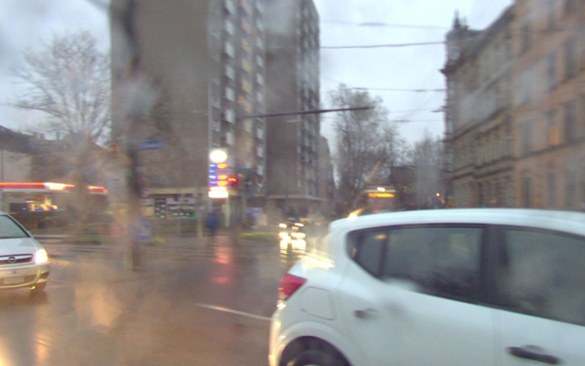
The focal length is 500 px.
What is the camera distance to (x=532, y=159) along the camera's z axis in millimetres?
31961

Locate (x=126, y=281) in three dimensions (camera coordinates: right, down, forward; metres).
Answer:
(-3.95, 2.30, 11.82)

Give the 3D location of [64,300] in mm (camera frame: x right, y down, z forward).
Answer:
(-5204, 2612, 11365)

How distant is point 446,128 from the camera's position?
186 feet

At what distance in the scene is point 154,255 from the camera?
1209 cm

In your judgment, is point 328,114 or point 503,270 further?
point 328,114

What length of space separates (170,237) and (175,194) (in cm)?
103

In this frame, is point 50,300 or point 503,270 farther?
point 50,300

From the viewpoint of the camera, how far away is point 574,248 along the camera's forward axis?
232 cm

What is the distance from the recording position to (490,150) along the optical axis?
4182 centimetres

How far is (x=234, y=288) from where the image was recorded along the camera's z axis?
973 cm

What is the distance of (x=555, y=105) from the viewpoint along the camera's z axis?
2889 centimetres

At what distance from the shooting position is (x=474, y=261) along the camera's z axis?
2844mm

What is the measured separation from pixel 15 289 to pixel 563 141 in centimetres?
2785

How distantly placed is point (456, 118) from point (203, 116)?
94.9ft

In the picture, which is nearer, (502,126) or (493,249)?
(493,249)

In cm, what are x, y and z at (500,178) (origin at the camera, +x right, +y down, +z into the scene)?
(1641, -34, 3896)

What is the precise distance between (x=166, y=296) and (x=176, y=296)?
219 millimetres

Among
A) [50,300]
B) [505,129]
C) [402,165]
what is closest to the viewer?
[50,300]

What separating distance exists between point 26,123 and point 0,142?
117 centimetres

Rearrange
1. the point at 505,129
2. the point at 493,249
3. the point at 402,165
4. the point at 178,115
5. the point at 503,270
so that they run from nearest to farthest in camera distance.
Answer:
the point at 493,249, the point at 503,270, the point at 505,129, the point at 402,165, the point at 178,115

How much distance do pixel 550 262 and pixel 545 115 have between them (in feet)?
104

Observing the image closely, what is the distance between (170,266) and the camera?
40.1ft
